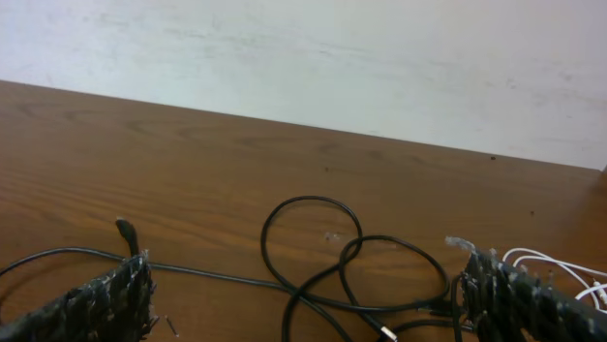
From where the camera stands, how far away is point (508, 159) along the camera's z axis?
1.994ft

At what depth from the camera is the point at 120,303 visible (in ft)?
0.27

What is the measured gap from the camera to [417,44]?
527 mm

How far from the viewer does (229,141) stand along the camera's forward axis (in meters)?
0.52

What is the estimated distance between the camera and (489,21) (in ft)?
1.66

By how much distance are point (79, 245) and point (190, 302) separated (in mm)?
131

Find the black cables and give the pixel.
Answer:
(312, 199)

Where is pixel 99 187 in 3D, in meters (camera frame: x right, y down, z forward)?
(-0.247, 0.020, 0.374)

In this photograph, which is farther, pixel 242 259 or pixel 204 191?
pixel 204 191

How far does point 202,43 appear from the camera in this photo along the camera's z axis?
54.6cm

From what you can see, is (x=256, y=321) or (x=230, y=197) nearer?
(x=256, y=321)

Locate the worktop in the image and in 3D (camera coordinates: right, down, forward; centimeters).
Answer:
(188, 141), at (-18.4, -4.7, 50.0)

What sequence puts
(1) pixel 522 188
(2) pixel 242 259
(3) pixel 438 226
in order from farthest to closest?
1. (1) pixel 522 188
2. (3) pixel 438 226
3. (2) pixel 242 259

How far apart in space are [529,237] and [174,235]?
43.2 cm

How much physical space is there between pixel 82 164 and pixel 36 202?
0.08 metres

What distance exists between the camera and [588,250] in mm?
399

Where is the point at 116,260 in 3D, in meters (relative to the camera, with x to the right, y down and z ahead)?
(-0.174, 0.083, 0.289)

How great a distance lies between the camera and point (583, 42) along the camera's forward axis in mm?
513

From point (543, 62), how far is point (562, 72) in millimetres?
40
